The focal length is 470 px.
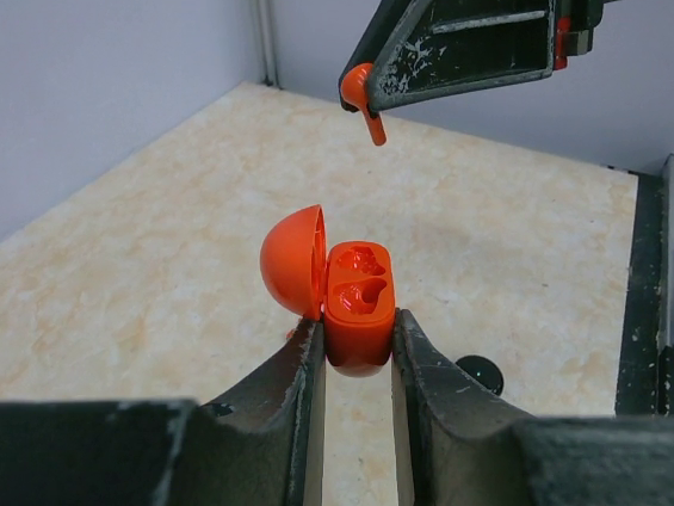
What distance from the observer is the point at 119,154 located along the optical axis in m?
0.709

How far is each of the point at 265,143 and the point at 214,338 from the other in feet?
1.218

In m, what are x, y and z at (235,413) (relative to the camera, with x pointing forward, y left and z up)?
(0.073, 0.016, -0.025)

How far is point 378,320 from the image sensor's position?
0.404 feet

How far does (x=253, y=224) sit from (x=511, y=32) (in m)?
0.457

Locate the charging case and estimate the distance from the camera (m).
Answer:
[359, 297], 0.135 m

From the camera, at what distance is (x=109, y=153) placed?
69.1 centimetres

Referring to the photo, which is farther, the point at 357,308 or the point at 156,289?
the point at 156,289

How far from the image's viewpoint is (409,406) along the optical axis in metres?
0.096

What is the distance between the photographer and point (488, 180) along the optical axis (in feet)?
2.169

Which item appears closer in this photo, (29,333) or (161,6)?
(29,333)

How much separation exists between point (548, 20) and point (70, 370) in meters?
0.479

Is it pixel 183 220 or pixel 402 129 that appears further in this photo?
pixel 402 129

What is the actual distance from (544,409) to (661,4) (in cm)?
55.1

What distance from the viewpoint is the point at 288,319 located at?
0.490m

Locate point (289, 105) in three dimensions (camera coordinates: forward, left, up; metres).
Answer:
(0.832, 0.084, 0.260)

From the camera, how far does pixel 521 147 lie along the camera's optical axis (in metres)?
0.796

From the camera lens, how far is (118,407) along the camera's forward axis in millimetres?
36
